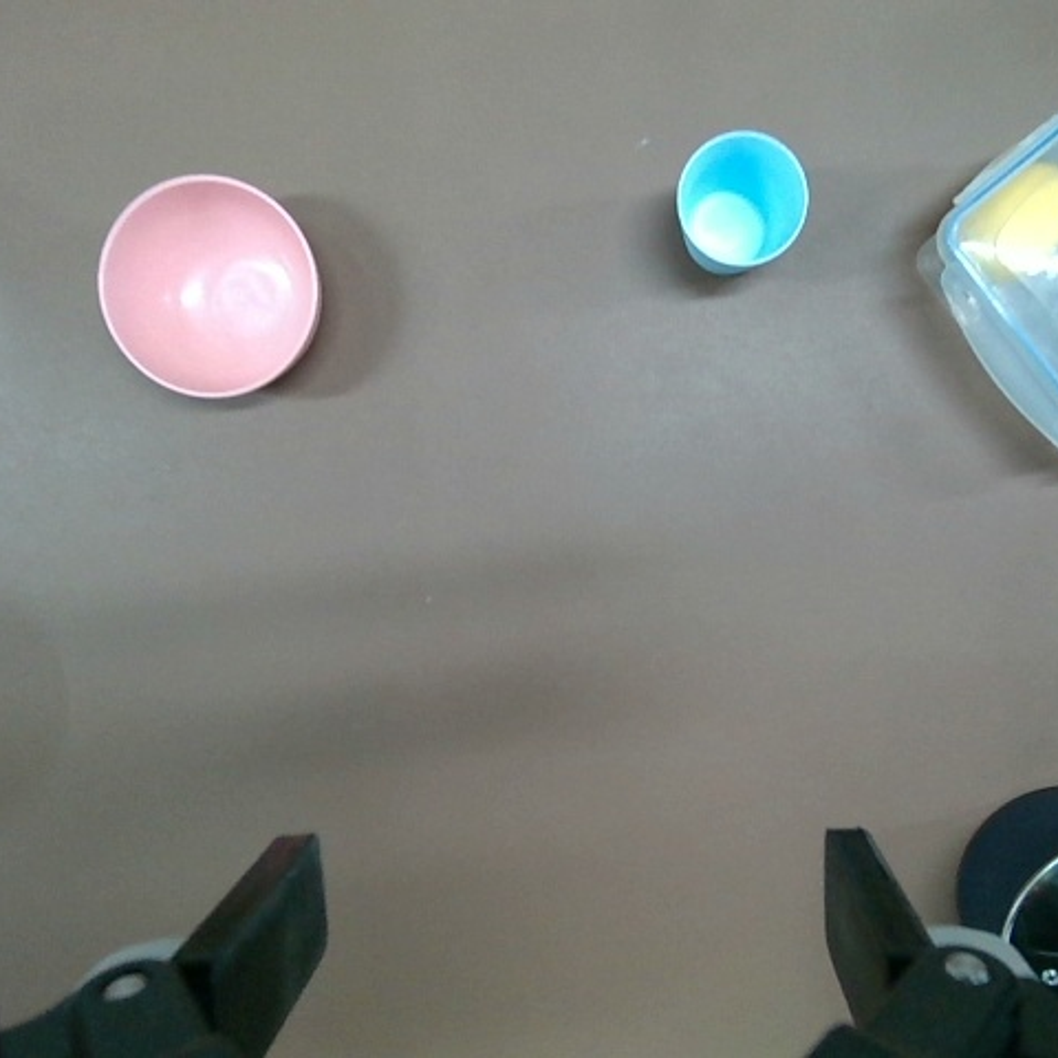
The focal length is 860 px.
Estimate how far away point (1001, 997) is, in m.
0.10
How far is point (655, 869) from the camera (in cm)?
62.8
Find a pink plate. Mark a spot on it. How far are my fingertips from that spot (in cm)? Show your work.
Where the fingertips would meet: pixel (577, 842), depth ~ 16.4 cm
Pink plate: pixel (210, 281), depth ~ 57.2 cm
Forward = object depth - fingertip depth = 57.2 - 16.4 = 40.8 cm
Right of the fingertips ~ -27.5 cm
Down from the fingertips ~ -23.0 cm
Distance = sqrt(forward**2 + right**2 + down**2) = sqrt(40.8**2 + (-27.5)**2 + (-23.0)**2) = 54.3 cm
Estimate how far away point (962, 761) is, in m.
0.62
